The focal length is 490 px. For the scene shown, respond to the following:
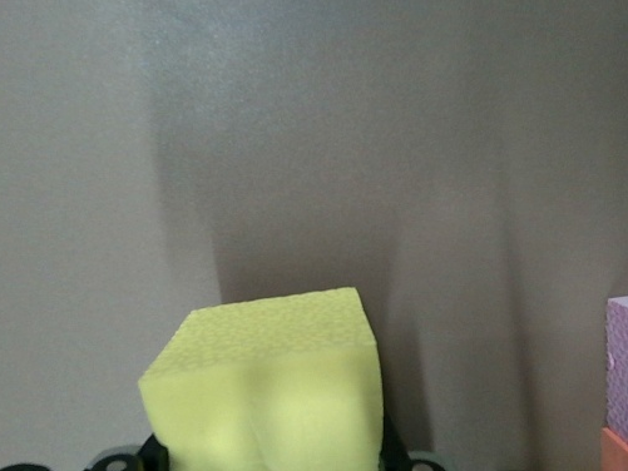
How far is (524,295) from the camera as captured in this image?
0.660 ft

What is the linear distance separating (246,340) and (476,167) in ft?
0.385

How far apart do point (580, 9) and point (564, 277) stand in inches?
4.10

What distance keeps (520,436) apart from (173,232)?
0.569 feet

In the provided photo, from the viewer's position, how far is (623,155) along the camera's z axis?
194 millimetres

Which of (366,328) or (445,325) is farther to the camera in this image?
(445,325)

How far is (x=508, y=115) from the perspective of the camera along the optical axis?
191 millimetres

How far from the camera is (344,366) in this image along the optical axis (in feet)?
0.379

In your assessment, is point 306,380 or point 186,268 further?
point 186,268

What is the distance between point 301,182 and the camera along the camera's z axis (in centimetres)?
19.2

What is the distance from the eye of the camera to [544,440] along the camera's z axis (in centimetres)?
21.1

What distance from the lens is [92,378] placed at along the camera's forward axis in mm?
200

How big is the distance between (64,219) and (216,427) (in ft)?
0.388

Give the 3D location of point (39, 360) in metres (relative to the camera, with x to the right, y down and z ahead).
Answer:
(-0.114, 0.052, 0.198)

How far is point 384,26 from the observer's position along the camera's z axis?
18.5cm

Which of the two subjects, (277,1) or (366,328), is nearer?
(366,328)

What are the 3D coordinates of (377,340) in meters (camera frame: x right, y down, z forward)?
(0.027, 0.044, 0.202)

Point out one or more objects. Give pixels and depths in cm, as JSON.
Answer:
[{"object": "yellow foam cube", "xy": [270, 434], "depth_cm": 11.7}]
